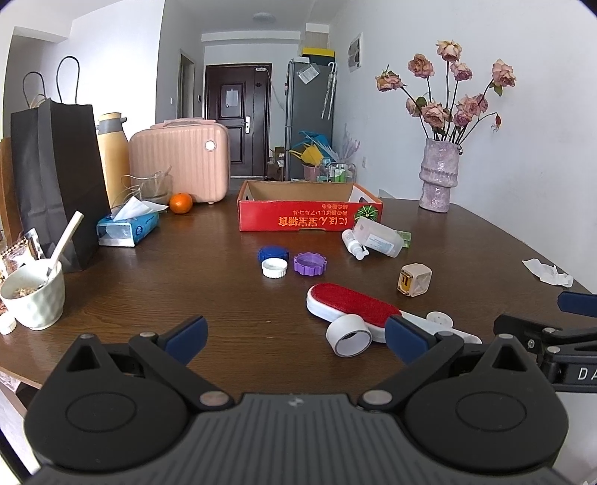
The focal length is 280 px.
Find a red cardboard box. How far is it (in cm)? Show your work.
Location: (268, 206)
Edges: (238, 206), (382, 206)
Size in the image = 382 - 238 = 144 px
Actual size ≈ 32.6 cm
Depth = focal length · actual size / size in the image = 280 · 32.6 / 144 = 63.4 cm
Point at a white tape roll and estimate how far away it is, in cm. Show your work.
Location: (349, 335)
Edges: (331, 346), (366, 325)
Size in the image = √((366 - 331)² + (346 - 325)²) = 41 px
Actual size ≈ 4.3 cm
Depth = focal length · actual size / size in the image = 280 · 4.3 / 41 = 29.4 cm
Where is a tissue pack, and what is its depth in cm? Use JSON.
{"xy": [125, 233], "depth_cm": 50.2}
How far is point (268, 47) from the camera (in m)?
3.948
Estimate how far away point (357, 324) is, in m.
0.282
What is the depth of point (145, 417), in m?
0.047
